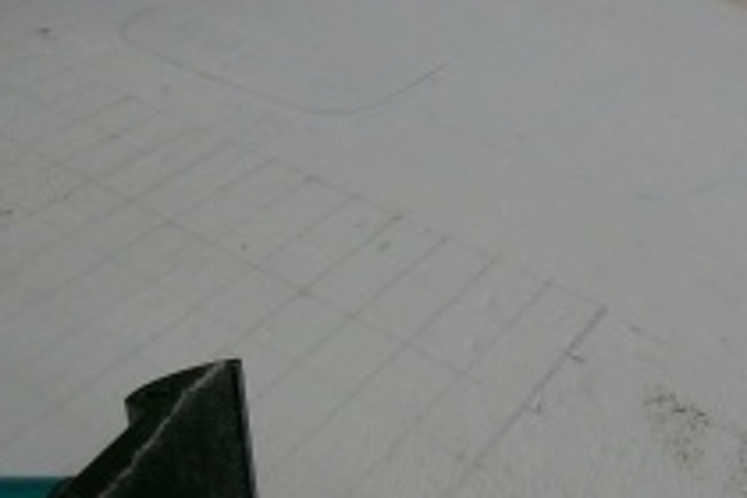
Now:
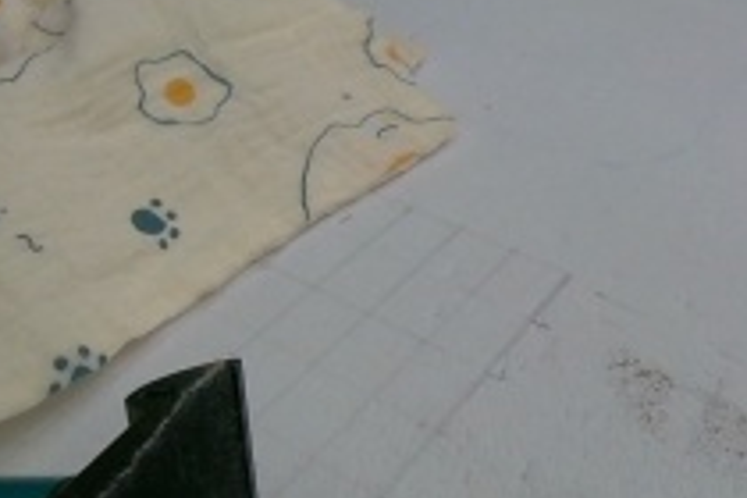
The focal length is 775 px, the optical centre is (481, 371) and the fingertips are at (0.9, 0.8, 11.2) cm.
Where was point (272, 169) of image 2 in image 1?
[304, 194]
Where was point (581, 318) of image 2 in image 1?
[617, 352]
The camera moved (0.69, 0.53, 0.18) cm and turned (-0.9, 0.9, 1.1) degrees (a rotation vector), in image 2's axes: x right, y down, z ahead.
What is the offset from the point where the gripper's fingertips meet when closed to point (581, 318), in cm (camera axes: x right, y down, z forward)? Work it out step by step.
Match in image 1: (617, 352)
Lens distortion: small
Without the rotation = (617, 352) rotated by (0.9, -0.9, -1.1) degrees = (604, 337)
Parallax in x = 604 − 581 = 23 px
Pixels from centre = 604 − 481 = 123 px
Depth = (focal length × move right − pixels from centre × move ahead) ÷ parallax = (775 × 0.69 − 123 × 0.18) ÷ 23 = (534.75 − 22.14) ÷ 23 = 512.61 ÷ 23 = 22.3 cm
Right of the camera = (x − centre x) × depth ÷ focal length = (581 − 481) × 22.3 ÷ 775 = 2.9 cm
Down from the camera = (y − centre y) × depth ÷ focal length = (318 − 371) × 22.3 ÷ 775 = -1.5 cm
From the fingertips = (right, down, depth) − fingertips = (2.9, -1.5, 22.3) − (0.9, 0.8, 11.2) = (2.0, -2.3, 11.1) cm
Would closing now pinch that exact spot? no
